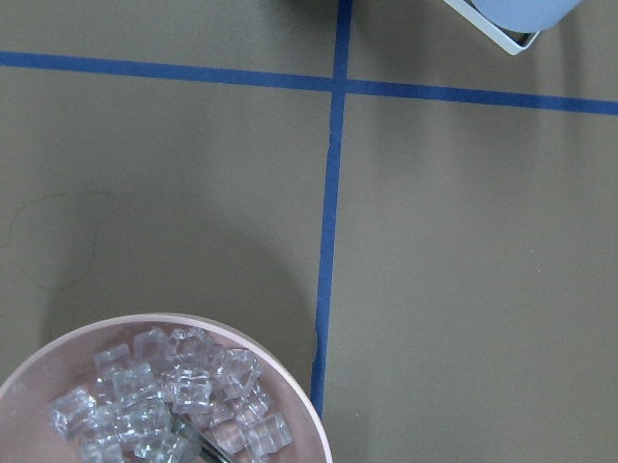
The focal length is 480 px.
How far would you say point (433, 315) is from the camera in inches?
14.50

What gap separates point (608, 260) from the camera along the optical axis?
0.38 metres

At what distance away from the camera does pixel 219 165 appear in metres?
0.35

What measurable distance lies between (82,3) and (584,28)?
0.37 meters

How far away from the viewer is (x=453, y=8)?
0.35 metres

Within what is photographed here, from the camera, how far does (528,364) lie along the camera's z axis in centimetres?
37.6

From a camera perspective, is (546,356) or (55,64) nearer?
(55,64)

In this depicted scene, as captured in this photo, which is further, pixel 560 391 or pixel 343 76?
pixel 560 391

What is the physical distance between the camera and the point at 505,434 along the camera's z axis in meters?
0.38

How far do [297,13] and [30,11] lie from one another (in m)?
0.19

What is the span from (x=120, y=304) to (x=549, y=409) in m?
0.34

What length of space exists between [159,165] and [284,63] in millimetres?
117

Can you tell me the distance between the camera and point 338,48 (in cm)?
34.9

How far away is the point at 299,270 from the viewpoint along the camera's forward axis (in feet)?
1.18

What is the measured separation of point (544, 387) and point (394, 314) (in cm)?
13.5

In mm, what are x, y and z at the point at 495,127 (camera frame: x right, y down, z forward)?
(140, -78, 362)

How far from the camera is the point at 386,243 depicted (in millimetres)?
362

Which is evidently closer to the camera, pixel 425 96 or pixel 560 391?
pixel 425 96

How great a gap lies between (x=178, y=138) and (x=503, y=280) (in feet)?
0.87

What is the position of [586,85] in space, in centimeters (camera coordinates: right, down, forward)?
(21.0, -11.1, 36.4)

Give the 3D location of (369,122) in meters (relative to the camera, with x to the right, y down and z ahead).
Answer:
(0.045, -0.081, 0.355)
